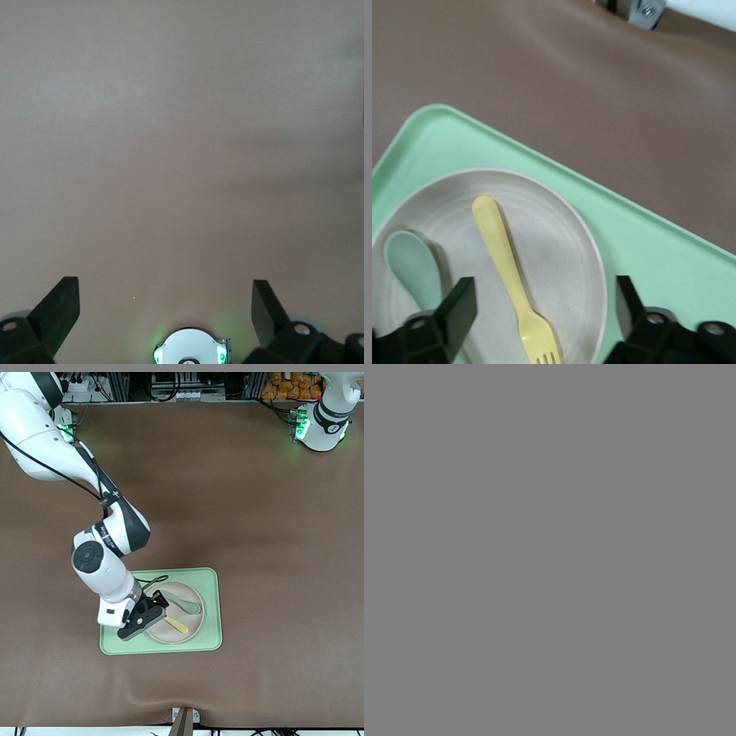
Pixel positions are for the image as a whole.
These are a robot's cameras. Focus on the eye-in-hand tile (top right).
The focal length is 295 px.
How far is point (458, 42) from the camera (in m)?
0.308
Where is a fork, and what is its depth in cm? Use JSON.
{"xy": [511, 276], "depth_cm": 23.5}
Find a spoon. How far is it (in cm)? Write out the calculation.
Location: (415, 266)
Endpoints: (399, 281), (433, 256)
Size in pixels = sqrt((433 - 399)^2 + (281 - 256)^2) = 42 px
True size: about 3.4 cm
Distance from the camera = focal length * true size / size in pixels = 295 * 3.4 / 42 = 23.9 cm
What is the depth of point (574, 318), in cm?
22.6
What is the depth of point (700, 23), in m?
0.286
